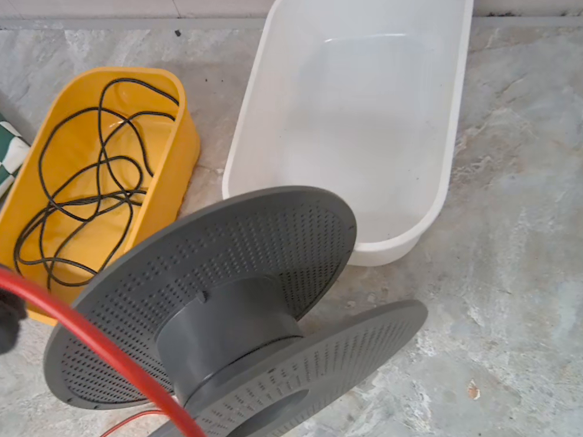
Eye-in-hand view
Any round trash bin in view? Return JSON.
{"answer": false}
